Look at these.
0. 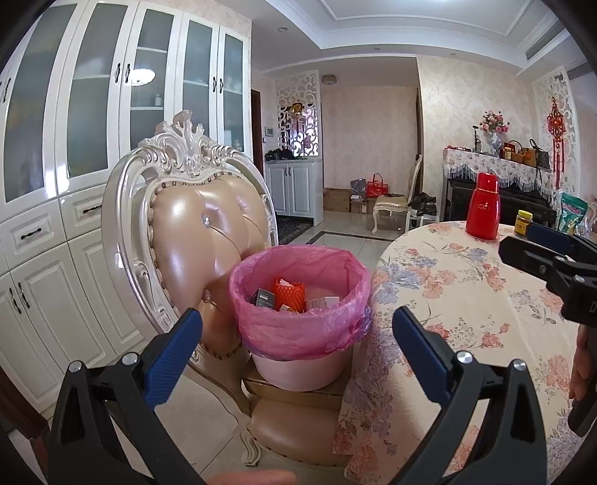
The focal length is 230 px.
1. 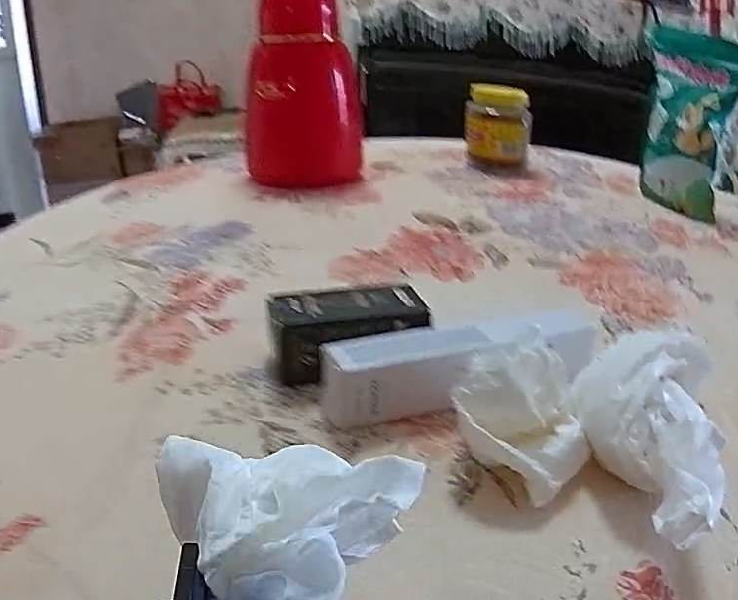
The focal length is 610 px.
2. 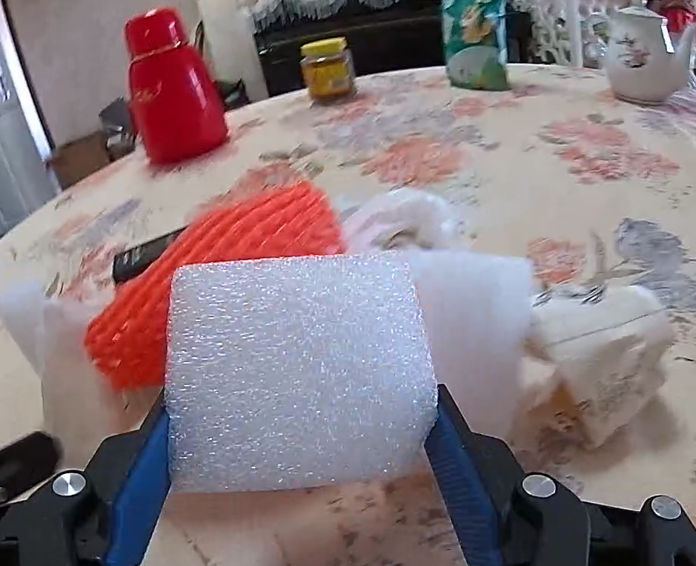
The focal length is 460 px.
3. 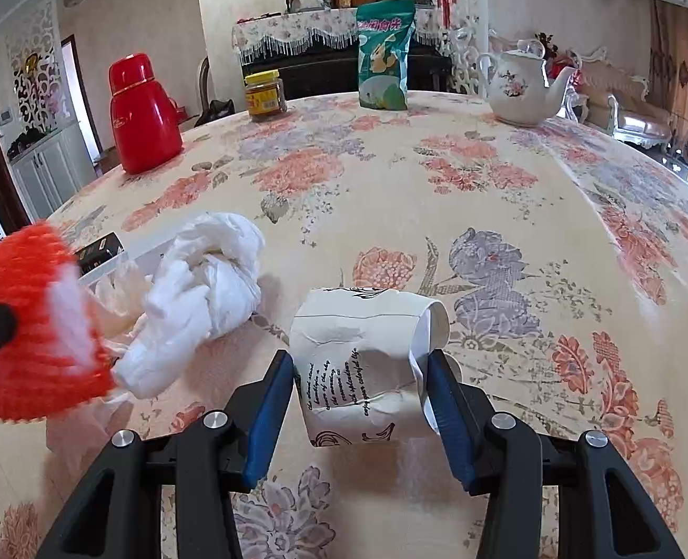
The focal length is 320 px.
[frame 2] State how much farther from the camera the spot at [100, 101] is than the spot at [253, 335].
3.341 meters

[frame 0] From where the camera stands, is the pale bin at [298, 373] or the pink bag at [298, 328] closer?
the pink bag

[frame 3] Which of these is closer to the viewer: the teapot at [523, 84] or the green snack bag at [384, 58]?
the teapot

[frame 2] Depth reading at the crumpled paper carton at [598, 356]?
0.156 meters

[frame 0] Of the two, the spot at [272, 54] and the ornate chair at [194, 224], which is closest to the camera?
the ornate chair at [194, 224]

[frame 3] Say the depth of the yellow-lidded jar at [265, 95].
0.596 meters

